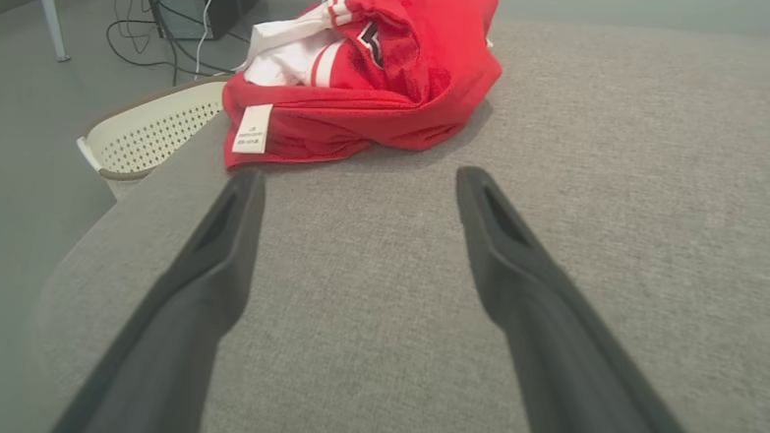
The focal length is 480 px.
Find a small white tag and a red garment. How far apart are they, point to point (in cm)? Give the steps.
Small white tag: pixel (253, 132), depth ≈ 27.9 cm
Red garment: pixel (414, 73), depth ≈ 27.0 cm
Gap in the image plane ≈ 9.8 cm
Depth gap = 27.9 − 27.0 = 0.9 cm
Straight-line distance = √(gap in the image plane² + depth gap²) = √(9.8² + 0.9²) = 9.8 cm
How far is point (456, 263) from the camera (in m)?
0.23
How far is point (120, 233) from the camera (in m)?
0.28
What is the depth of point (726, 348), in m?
0.19
